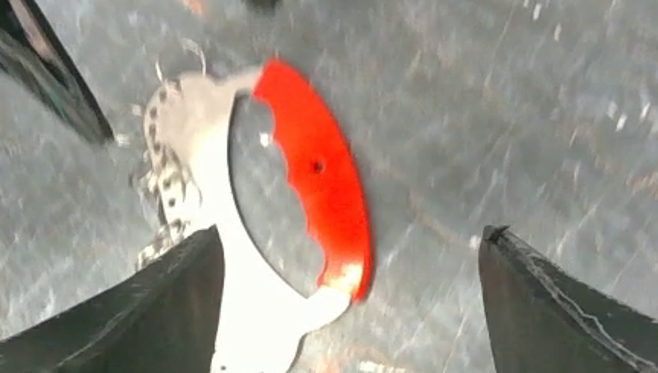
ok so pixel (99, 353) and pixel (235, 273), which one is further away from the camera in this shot Comparing pixel (99, 353) with pixel (235, 273), the object at greater depth is pixel (235, 273).
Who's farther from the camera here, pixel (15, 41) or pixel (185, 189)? Given pixel (15, 41) and pixel (185, 189), the farther one from the lens is pixel (185, 189).
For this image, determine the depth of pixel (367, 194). From the lens, pixel (367, 194) is about 27.8 centimetres away.
